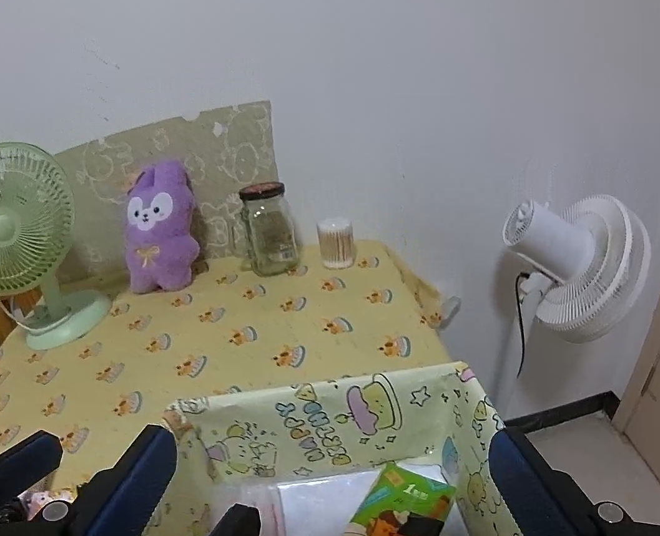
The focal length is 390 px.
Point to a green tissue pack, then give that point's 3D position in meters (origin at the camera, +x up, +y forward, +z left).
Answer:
(398,521), at (-0.149, 0.191, -0.041)

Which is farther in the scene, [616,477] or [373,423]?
[616,477]

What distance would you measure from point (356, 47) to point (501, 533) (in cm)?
68.6

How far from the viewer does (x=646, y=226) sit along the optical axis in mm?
776

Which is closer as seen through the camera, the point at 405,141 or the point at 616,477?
the point at 405,141

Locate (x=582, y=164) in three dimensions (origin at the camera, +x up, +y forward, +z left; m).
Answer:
(0.252, 0.706, -0.558)

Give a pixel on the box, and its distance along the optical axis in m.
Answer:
(310, 424), 0.226 m

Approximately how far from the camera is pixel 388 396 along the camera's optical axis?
0.226 m

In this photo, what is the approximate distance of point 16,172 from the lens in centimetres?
36.6

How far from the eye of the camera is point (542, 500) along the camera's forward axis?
6.8 centimetres

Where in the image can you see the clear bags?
[298, 505]

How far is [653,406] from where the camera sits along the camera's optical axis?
827 millimetres

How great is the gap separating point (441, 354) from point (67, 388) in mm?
455

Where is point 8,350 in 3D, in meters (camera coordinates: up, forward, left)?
(-0.117, 0.479, 0.553)

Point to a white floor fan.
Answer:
(579, 268)

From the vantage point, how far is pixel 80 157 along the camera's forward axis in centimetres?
59.8

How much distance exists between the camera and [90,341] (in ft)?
1.594

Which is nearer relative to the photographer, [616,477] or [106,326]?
[106,326]

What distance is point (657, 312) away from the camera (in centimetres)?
83.4

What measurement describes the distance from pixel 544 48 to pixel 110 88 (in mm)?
824

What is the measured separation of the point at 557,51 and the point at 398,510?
0.848m
